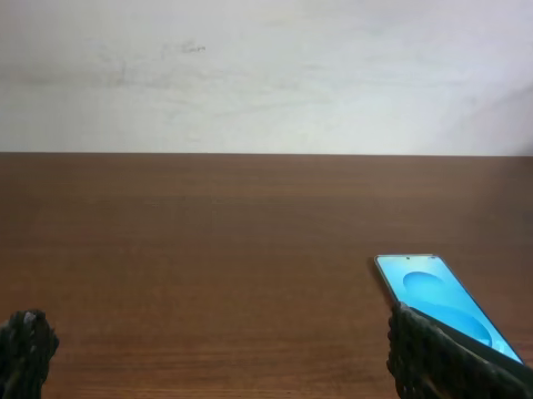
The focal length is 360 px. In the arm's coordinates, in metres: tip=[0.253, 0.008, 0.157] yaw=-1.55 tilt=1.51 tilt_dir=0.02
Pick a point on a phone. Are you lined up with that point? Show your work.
Phone: at (424, 284)
Where the gripper would land, going straight down: below the image
Error right in the image ≈ 0.192 m
Error up in the image ≈ 0.189 m
Image right, in the arm's axes = (cos(yaw), sin(yaw)) = (cos(-1.55), sin(-1.55)) = (0.021, -1.000)
Image up, in the arm's axes = (-sin(yaw), cos(yaw)) = (1.000, 0.021)
Move = error right × image right + error up × image up = 0.192 × (0.021, -1.000) + 0.189 × (1.000, 0.021) = (0.193, -0.188) m
New position = tip + move = (0.253, 0.008) + (0.193, -0.188) = (0.446, -0.180) m
Distance to move = √(0.193² + (-0.188)²) = 0.269 m
Lined up (within 0.02 m)? 0.269 ≥ 0.02, so no
